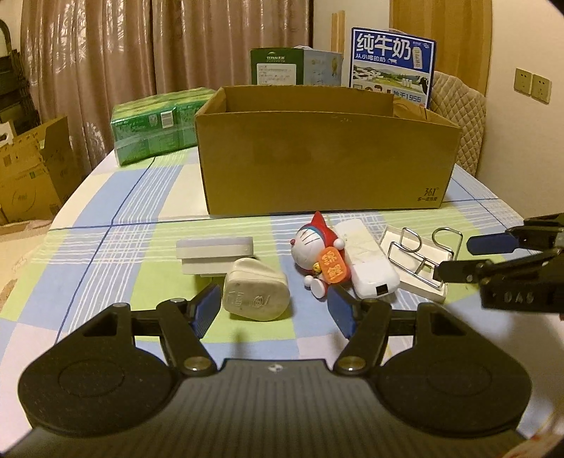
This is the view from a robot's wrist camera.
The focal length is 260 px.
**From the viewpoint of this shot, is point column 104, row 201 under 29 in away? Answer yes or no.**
Yes

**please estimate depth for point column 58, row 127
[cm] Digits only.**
75.4

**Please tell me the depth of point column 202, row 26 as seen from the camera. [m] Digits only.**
1.102

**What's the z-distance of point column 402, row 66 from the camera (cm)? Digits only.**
51.7

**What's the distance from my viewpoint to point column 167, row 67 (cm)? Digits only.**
112.9

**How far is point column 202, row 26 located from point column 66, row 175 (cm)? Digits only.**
103.8

